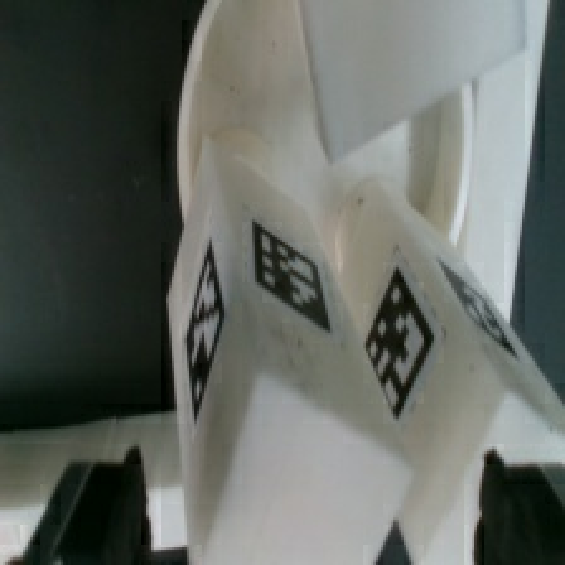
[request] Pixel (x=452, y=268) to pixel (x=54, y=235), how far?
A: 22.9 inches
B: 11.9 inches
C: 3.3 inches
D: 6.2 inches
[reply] D
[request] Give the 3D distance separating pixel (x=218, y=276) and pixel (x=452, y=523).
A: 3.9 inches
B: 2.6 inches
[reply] B
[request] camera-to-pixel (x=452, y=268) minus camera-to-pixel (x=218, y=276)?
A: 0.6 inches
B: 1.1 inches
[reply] B
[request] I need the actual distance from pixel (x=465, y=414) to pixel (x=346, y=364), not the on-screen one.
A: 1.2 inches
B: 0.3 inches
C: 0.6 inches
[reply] A
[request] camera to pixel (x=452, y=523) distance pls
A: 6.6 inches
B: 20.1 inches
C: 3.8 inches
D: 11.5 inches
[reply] C
